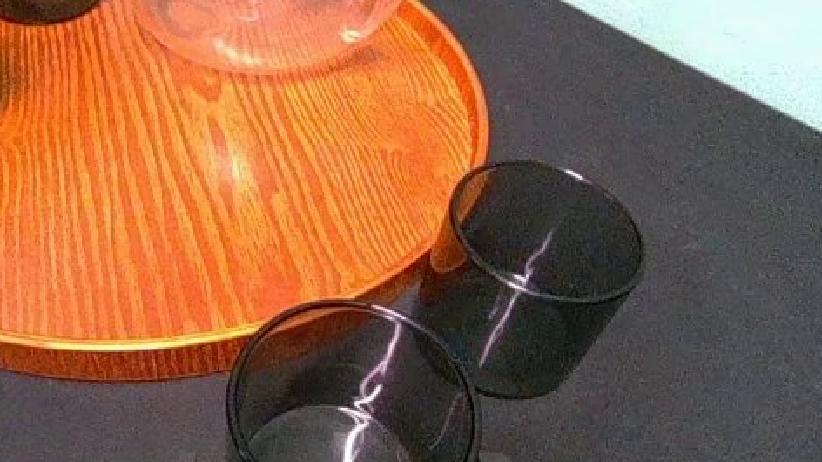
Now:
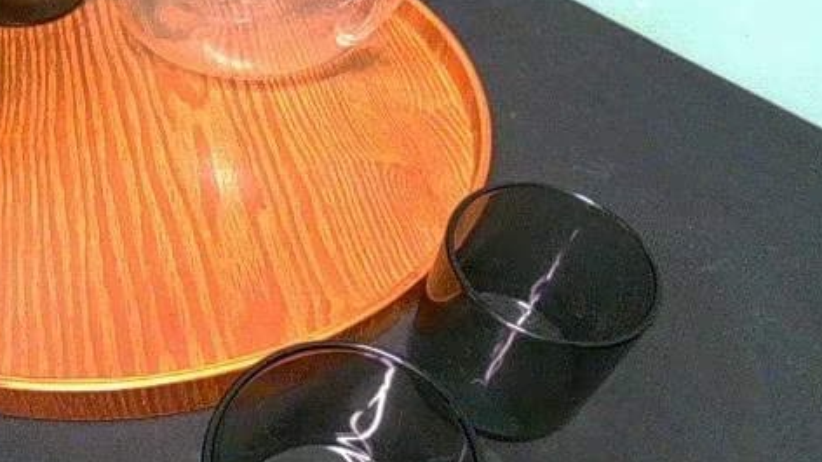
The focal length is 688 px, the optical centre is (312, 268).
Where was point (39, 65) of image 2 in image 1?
[60, 60]
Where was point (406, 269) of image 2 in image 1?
[410, 245]
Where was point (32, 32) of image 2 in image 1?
[53, 30]
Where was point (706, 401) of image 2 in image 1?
[689, 364]
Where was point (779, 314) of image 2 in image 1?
[757, 287]
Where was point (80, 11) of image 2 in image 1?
[98, 11]
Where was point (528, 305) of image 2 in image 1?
[524, 278]
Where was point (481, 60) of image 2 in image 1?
[477, 56]
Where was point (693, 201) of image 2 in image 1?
[678, 185]
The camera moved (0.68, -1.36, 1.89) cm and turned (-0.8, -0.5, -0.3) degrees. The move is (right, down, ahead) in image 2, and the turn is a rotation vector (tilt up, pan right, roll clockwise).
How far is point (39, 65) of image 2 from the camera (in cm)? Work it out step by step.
Same point in image 1: (60, 60)
Lens distortion: small
With the camera's turn undone = (60, 60) rotated by (0.8, 0.5, 0.3) degrees = (67, 49)
Disparity in x = 67 − 39 = 28 px
Pixels from centre = 67 − 312 = -245 px
Depth = (focal length × move right − pixels from centre × move ahead) ÷ disparity = (688 × 0.68 − (-245) × 1.89) ÷ 28 = (467.84 − (-463.05)) ÷ 28 = 930.89 ÷ 28 = 33.2 cm
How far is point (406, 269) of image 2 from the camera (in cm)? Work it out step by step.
Same point in image 1: (410, 245)
Lens distortion: small
With the camera's turn undone = (410, 245) rotated by (0.8, 0.5, 0.3) degrees = (416, 236)
Disparity in y = 236 − 269 = -33 px
Pixels from centre = 236 − 268 = -32 px
Depth = (focal length × move down − pixels from centre × move ahead) ÷ disparity = (688 × (-1.36) − (-32) × 1.89) ÷ (-33) = (-935.68 − (-60.48)) ÷ (-33) = -875.2 ÷ (-33) = 26.5 cm
